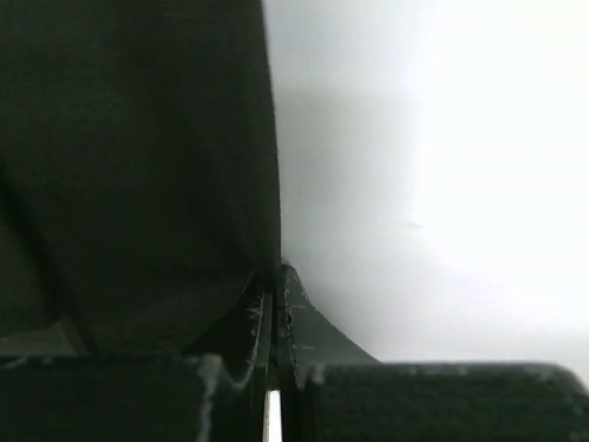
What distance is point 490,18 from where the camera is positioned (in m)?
0.089

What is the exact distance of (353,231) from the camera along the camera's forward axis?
0.132 m

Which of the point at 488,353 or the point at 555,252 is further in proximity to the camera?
the point at 488,353

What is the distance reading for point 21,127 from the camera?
0.123 meters

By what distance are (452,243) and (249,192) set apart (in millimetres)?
59

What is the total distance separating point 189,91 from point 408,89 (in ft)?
0.173

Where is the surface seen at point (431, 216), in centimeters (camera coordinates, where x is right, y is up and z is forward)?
(3.7, 0.1, 12.5)

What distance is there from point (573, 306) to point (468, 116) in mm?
79

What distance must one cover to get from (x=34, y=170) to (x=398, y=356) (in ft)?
0.460

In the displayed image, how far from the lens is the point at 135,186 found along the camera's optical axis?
13.4 centimetres

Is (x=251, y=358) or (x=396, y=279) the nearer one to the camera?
(x=251, y=358)

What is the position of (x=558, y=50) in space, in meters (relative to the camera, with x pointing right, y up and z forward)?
(0.052, 0.034, 0.091)

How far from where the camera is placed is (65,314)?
0.165 m

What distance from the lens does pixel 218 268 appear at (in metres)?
0.149

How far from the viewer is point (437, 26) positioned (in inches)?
3.58

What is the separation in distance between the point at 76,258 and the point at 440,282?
118 mm

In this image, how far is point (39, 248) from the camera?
148 millimetres

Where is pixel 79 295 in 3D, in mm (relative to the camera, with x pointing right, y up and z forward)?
(-76, -26, 160)

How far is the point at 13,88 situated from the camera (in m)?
0.117

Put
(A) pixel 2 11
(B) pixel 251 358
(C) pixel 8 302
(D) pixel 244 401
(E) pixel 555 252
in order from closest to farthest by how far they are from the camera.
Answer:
(D) pixel 244 401 < (B) pixel 251 358 < (A) pixel 2 11 < (E) pixel 555 252 < (C) pixel 8 302

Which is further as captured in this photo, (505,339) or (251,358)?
(505,339)

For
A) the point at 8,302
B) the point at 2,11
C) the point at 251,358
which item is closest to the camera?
the point at 251,358

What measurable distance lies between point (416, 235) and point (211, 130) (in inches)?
2.48
